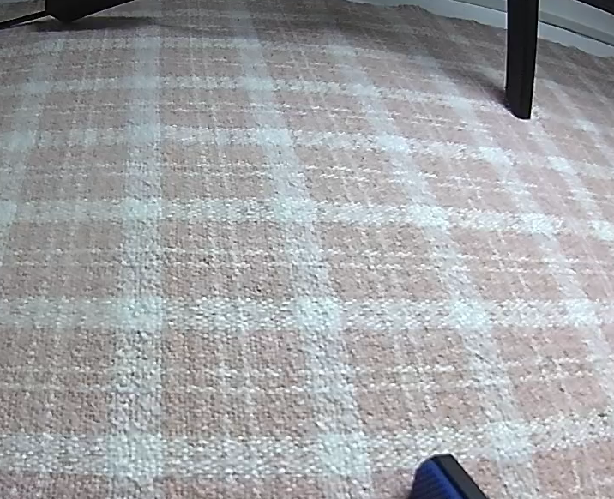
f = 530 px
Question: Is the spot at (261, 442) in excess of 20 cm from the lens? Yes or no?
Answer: no

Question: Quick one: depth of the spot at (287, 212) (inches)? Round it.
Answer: 7 in

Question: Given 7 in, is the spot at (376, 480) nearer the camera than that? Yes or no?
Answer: yes

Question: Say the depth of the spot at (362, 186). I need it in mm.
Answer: 186 mm

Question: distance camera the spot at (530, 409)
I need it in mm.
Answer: 138 mm

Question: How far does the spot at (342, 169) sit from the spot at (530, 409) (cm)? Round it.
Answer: 10 cm

